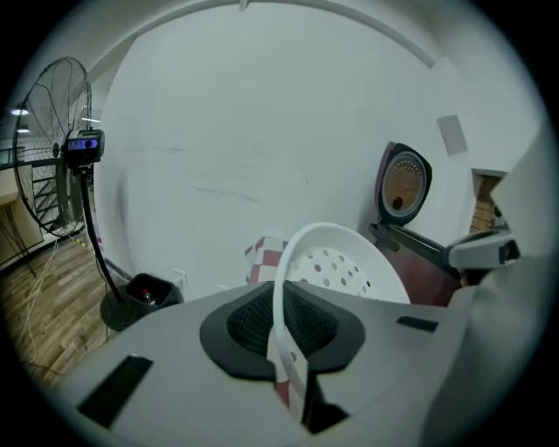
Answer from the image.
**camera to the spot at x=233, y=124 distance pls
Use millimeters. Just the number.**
415

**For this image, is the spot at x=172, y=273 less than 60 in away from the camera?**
yes

